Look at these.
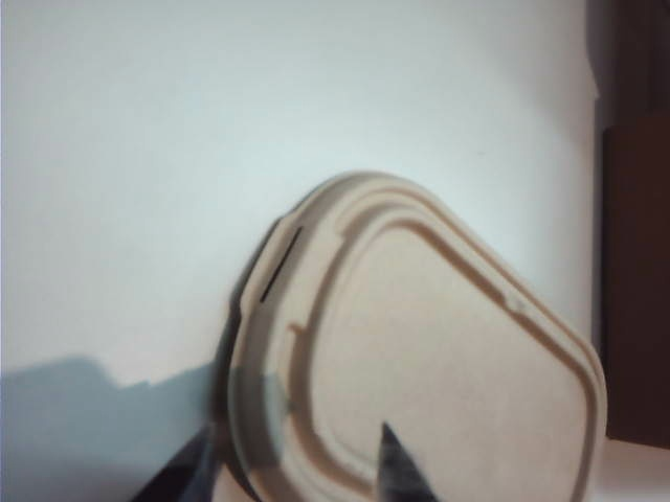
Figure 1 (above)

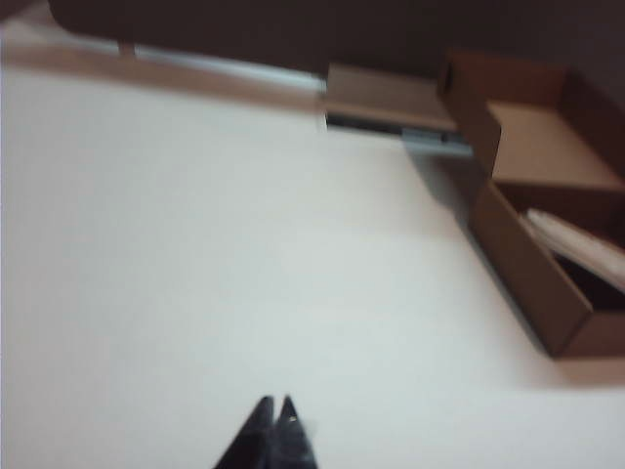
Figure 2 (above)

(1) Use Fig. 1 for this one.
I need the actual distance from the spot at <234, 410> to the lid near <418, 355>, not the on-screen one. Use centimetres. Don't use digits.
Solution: seven centimetres
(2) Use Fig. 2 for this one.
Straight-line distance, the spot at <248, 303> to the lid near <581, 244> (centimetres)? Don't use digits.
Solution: thirty-two centimetres
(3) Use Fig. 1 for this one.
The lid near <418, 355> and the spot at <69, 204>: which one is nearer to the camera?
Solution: the spot at <69, 204>
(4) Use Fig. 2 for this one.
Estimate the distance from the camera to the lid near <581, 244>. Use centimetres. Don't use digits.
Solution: forty-two centimetres
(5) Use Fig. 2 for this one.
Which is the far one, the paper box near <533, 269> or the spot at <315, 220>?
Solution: the spot at <315, 220>
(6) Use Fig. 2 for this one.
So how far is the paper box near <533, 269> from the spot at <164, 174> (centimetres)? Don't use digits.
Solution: thirty-nine centimetres
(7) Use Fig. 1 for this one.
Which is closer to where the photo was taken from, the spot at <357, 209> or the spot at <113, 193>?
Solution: the spot at <113, 193>
